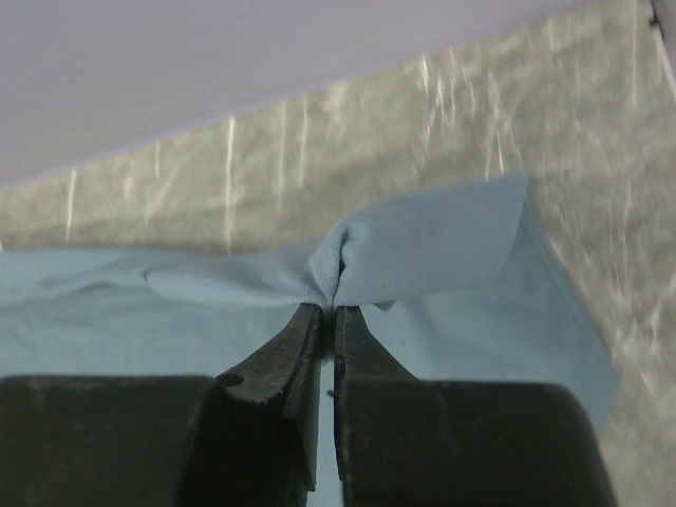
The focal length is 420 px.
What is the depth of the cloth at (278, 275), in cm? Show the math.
Physical size ≈ 44.7 cm
Edge pixels: (28, 251), (582, 304)
Size in the image = √((582 − 28)² + (304 − 251)²) = 557 px
Depth = focal length × physical size / size in the image = 420 × 44.7 / 557 = 33.7 cm
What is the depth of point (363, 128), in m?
0.328
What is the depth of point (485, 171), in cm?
31.4
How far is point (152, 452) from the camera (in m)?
0.030
